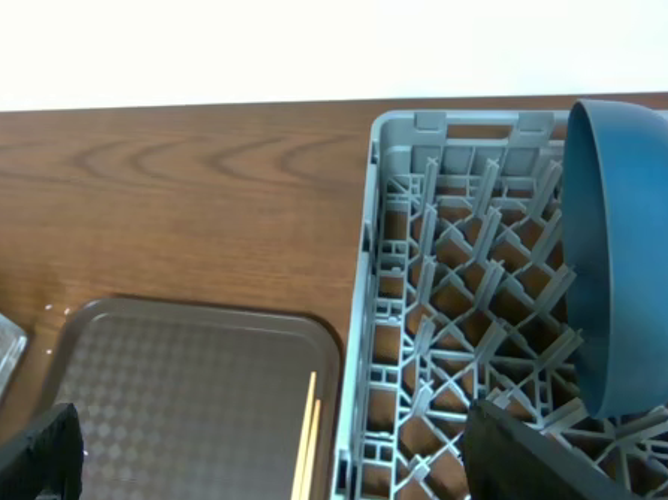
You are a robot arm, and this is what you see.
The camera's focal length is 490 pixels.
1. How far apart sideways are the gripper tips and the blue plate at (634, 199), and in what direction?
0.17 metres right
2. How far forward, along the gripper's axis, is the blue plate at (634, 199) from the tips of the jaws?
0.15 metres
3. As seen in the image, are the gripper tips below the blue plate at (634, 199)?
yes
